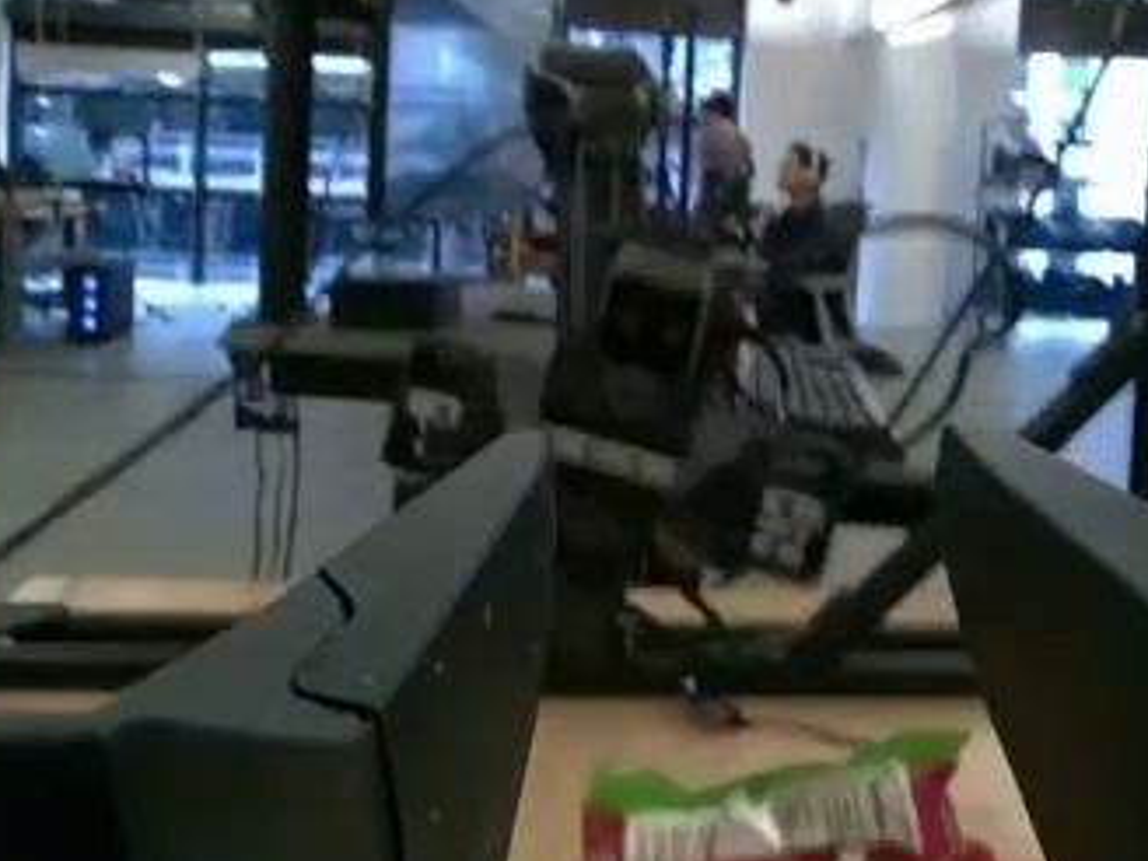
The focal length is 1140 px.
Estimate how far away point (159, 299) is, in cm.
539.8
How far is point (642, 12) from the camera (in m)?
5.57
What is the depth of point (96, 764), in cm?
3.5
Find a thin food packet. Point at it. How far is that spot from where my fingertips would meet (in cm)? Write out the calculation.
Where the fingertips would meet: at (737, 461), depth: about 11.0 cm
Thin food packet: at (852, 817), depth: about 31.7 cm
Forward = object depth - fingertip depth = 31.7 - 11.0 = 20.7 cm
Right of the fingertips: about 5.2 cm
Down from the fingertips: about 13.7 cm
Distance = sqrt(forward^2 + right^2 + down^2) = sqrt(20.7^2 + 5.2^2 + 13.7^2) = 25.4 cm
